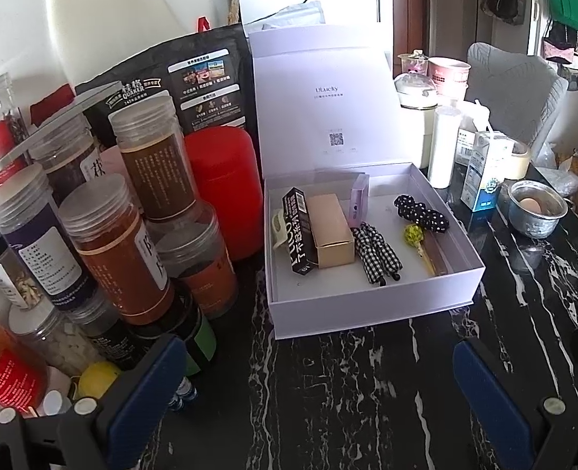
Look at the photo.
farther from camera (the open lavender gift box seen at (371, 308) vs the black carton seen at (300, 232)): The black carton.
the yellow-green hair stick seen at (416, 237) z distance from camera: 38.1 cm.
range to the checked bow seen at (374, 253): 36.6 cm.
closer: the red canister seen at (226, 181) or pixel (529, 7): The red canister seen at (226, 181).
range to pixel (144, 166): 25.2 cm.
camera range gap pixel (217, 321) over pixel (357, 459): 12.9 cm.
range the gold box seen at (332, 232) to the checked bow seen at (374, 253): 5.5 cm.
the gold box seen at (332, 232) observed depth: 37.7 cm.
